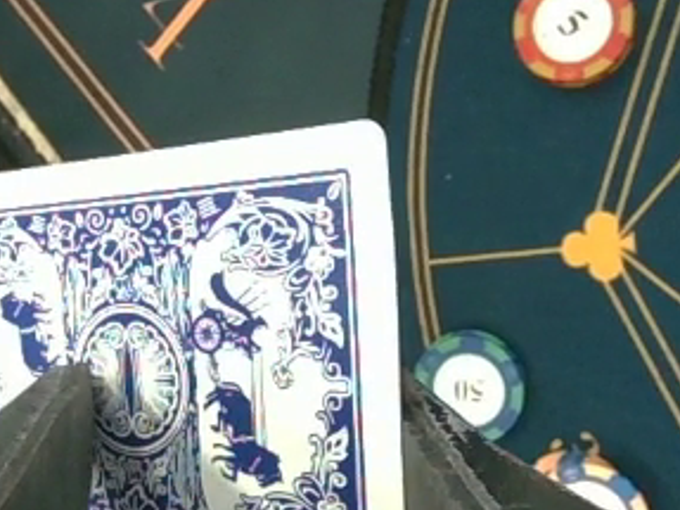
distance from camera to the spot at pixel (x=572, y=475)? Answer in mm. 363 mm
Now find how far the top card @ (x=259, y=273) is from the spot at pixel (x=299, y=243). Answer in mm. 7 mm
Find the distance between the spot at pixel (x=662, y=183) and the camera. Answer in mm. 364 mm
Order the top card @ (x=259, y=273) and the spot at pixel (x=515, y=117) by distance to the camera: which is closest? the top card @ (x=259, y=273)
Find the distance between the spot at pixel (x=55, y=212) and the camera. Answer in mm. 149 mm
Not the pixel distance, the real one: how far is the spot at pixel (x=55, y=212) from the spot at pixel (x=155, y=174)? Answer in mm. 18 mm
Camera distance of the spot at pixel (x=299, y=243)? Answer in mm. 130 mm
